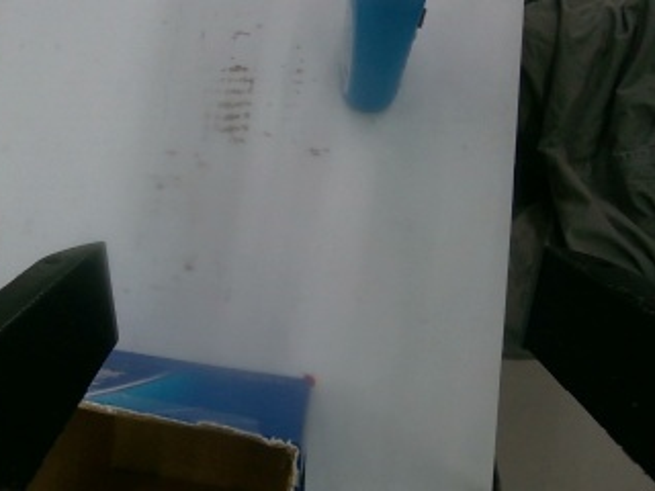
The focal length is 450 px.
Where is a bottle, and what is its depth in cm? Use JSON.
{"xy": [385, 21], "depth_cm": 26.3}
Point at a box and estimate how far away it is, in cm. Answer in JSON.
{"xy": [201, 444], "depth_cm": 35.9}
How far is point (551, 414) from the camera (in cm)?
96.3
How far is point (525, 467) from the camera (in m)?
0.95
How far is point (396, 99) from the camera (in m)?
0.38
